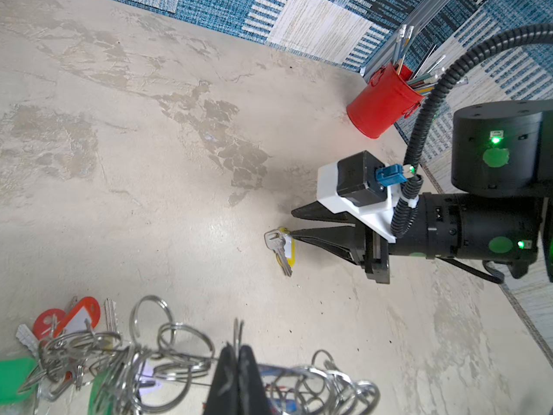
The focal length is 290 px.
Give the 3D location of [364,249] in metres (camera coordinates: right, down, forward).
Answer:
(0.082, 0.037, 0.299)

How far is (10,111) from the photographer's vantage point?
24.0 centimetres

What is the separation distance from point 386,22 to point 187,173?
0.673 meters

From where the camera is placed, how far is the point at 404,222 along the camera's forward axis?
0.263 metres

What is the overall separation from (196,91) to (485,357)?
563 millimetres

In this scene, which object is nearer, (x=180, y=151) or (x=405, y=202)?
(x=405, y=202)

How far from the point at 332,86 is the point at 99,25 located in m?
0.482

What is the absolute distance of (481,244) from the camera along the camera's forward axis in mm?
279

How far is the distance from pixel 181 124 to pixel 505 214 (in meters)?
0.338

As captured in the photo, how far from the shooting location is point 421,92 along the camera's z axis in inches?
22.36

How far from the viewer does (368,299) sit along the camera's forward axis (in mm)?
404

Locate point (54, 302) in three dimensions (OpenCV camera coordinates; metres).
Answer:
(-0.168, 0.067, 0.202)

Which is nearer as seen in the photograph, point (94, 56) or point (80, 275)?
point (80, 275)

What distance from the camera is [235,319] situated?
28.0cm

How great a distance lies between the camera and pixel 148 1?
0.447 meters

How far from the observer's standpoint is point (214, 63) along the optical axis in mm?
461

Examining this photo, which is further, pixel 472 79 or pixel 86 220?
pixel 472 79

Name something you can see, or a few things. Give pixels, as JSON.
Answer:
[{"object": "keyring", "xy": [178, 357]}]
